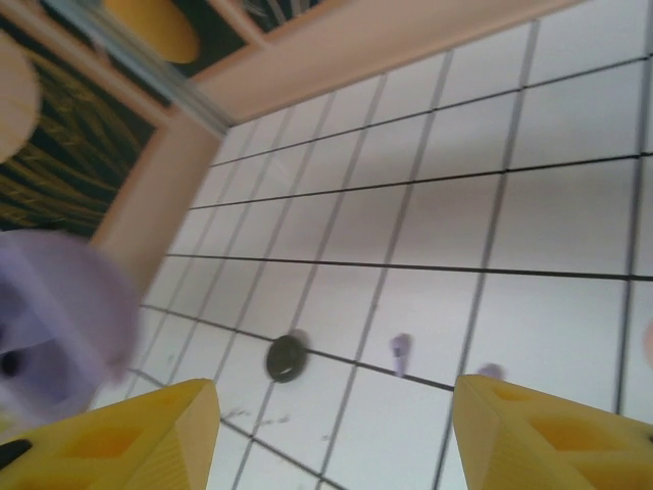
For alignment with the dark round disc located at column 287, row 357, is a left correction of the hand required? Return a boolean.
true
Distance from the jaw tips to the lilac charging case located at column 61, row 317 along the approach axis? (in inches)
0.5 in
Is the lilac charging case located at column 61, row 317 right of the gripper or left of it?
left
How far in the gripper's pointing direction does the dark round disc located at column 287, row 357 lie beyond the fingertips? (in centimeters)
25.1 cm
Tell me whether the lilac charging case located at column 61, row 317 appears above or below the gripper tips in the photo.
above
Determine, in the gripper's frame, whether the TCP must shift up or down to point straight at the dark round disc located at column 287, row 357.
down
